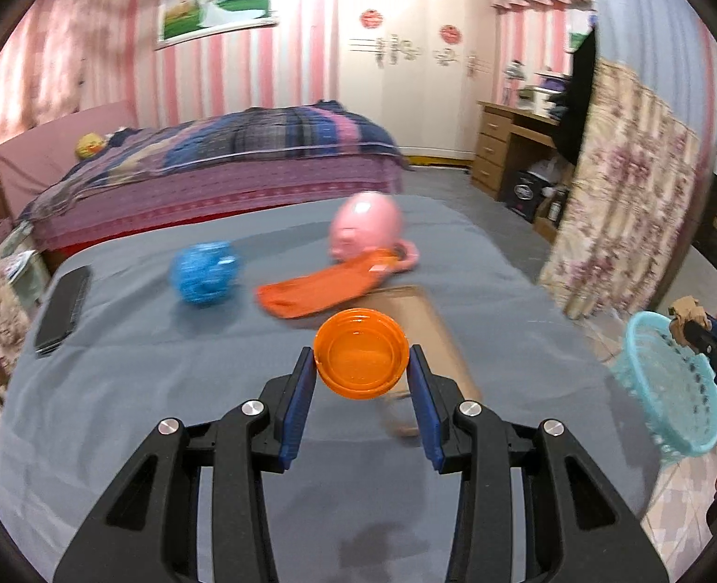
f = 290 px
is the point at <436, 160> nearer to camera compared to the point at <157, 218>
No.
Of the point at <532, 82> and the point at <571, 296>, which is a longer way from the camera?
The point at <532, 82>.
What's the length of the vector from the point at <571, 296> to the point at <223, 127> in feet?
Approximately 5.6 feet.
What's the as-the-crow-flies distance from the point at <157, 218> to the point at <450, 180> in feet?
Approximately 7.0 feet.
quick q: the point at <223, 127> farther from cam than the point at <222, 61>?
No.
